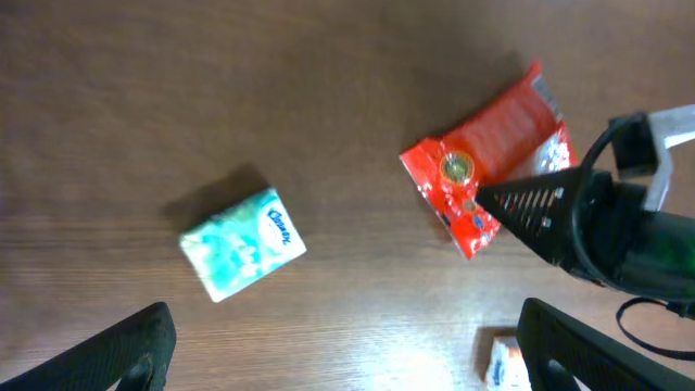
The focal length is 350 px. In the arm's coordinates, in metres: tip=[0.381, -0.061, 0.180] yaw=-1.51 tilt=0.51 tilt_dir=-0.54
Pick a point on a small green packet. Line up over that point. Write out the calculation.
Small green packet: at (247, 240)
Where the gripper would land: (276, 232)
Offset right in the picture ≈ -0.020 m
Offset up in the picture ≈ -0.004 m
Picture right, in the arm's axes = (cos(yaw), sin(yaw)) = (cos(-1.51), sin(-1.51)) = (0.061, -0.998)
Picture up, in the arm's axes = (-sin(yaw), cos(yaw)) = (0.998, 0.061)
Move = offset right × picture right + offset up × picture up = -0.020 × (0.061, -0.998) + (-0.004) × (0.998, 0.061) = (-0.005, 0.020) m
Goal = tip + move = (0.381, -0.061) + (-0.005, 0.020) = (0.376, -0.041) m
Distance to move = √((-0.005)² + 0.020²) = 0.021 m
Lined up before the move (within 0.02 m)? 0.021 ≥ 0.02, so no
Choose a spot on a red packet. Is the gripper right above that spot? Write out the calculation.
Red packet: at (510, 144)
Where the gripper would land: (276, 232)
Offset right in the picture ≈ 0.198 m
Offset up in the picture ≈ 0.071 m
Picture right, in the arm's axes = (cos(yaw), sin(yaw)) = (cos(-1.51), sin(-1.51)) = (0.061, -0.998)
Picture up, in the arm's axes = (-sin(yaw), cos(yaw)) = (0.998, 0.061)
Move = offset right × picture right + offset up × picture up = 0.198 × (0.061, -0.998) + 0.071 × (0.998, 0.061) = (0.083, -0.193) m
Goal = tip + move = (0.381, -0.061) + (0.083, -0.193) = (0.464, -0.254) m
Distance to move = √(0.083² + (-0.193)²) = 0.210 m
Lined up (within 0.02 m)? 0.210 ≥ 0.02, so no
